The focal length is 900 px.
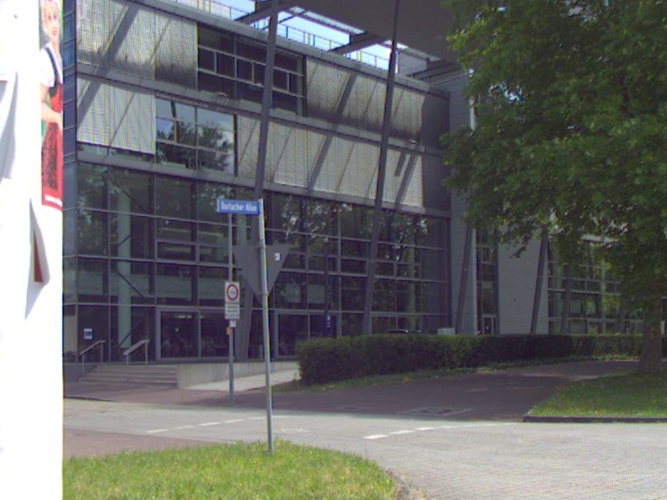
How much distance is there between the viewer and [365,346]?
3168cm

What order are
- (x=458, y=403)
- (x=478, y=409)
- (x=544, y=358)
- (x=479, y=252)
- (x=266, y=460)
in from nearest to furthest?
(x=266, y=460) < (x=478, y=409) < (x=458, y=403) < (x=544, y=358) < (x=479, y=252)

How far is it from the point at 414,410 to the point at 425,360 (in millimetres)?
12503

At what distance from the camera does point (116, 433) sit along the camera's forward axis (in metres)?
16.2

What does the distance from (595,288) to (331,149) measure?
32.0 meters

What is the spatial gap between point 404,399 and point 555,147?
7574mm

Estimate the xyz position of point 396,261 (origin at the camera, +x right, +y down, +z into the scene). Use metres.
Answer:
(3.50, 0.70, 54.02)

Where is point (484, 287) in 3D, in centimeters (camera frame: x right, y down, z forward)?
(906, 237, 5815)

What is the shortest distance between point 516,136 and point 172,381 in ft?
46.6

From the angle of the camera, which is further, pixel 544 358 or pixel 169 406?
pixel 544 358

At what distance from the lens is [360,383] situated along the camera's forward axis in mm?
29399

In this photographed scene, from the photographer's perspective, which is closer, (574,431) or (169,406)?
(574,431)

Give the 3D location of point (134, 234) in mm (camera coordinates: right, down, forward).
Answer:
(-13866, -1068, 61665)

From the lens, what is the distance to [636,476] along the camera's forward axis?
406 inches

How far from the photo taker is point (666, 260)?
23.5 meters

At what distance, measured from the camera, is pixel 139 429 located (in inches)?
683

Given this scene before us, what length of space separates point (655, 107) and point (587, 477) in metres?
19.9

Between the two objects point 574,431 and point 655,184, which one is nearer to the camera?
point 574,431

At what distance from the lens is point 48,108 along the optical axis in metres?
5.25

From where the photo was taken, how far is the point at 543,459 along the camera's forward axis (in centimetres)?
1192

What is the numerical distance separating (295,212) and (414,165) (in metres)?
7.95

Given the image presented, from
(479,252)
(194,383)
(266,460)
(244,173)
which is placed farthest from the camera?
(479,252)

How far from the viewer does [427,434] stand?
1530 centimetres
